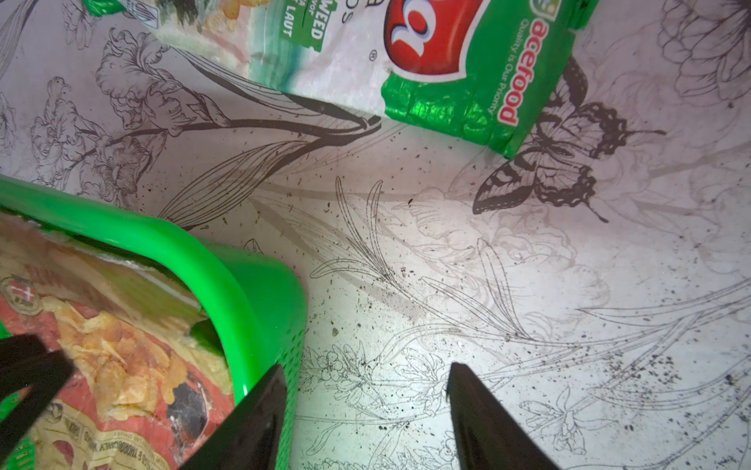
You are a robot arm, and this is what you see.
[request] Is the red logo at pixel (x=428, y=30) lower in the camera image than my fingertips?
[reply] No
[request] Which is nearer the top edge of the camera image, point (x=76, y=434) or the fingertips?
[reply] The fingertips
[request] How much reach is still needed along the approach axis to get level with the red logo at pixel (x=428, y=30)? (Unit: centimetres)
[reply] 10.1 centimetres
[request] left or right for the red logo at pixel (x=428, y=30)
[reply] Right
